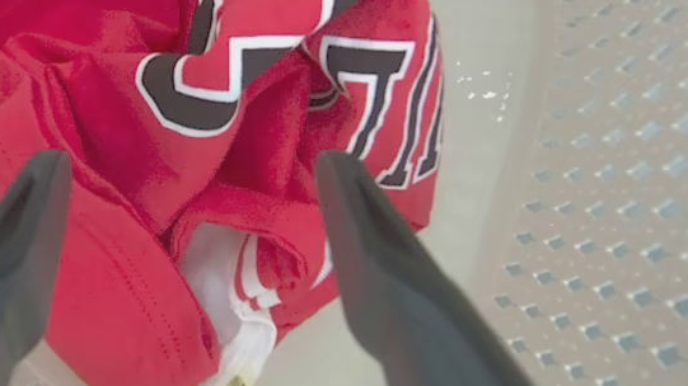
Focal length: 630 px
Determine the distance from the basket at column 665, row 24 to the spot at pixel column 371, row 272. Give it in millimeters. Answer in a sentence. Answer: The 3D distance between the basket at column 665, row 24 and the spot at pixel column 371, row 272 comes to 164mm.
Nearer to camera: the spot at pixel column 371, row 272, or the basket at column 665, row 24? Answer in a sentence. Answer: Between the spot at pixel column 371, row 272 and the basket at column 665, row 24, the one that comes first in depth is the spot at pixel column 371, row 272.
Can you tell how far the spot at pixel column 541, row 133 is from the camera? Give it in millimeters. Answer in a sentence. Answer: Along the camera's viewing axis, the spot at pixel column 541, row 133 is 266mm out.
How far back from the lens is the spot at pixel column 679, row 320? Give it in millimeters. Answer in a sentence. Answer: Seen from the camera, the spot at pixel column 679, row 320 lies at a depth of 181mm.
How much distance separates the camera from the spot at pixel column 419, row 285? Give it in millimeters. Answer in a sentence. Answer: The range from the camera to the spot at pixel column 419, row 285 is 84mm.
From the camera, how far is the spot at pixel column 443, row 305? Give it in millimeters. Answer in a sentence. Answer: Along the camera's viewing axis, the spot at pixel column 443, row 305 is 82mm out.
